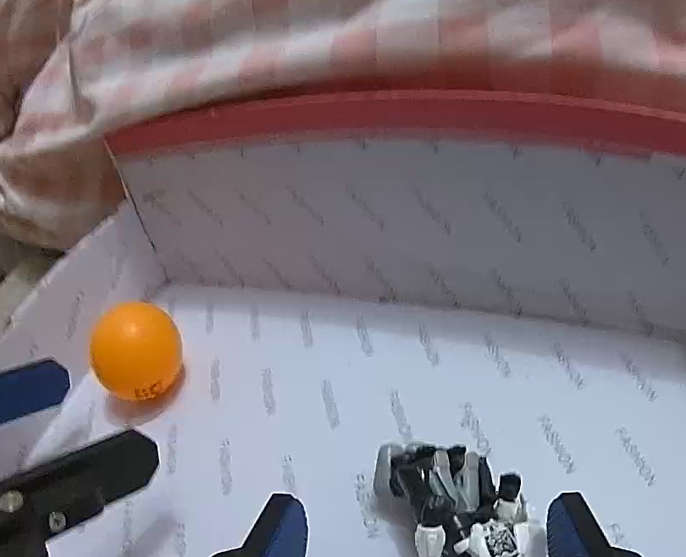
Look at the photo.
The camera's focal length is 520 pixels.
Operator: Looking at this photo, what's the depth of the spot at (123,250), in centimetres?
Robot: 24.9 centimetres.
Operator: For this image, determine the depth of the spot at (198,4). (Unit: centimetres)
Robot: 20.1 centimetres.
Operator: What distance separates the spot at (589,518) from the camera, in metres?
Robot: 0.090 metres.
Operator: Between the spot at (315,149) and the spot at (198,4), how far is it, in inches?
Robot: 3.6 inches.
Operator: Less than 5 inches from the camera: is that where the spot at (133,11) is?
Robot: No.
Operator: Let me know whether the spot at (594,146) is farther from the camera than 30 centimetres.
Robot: No.
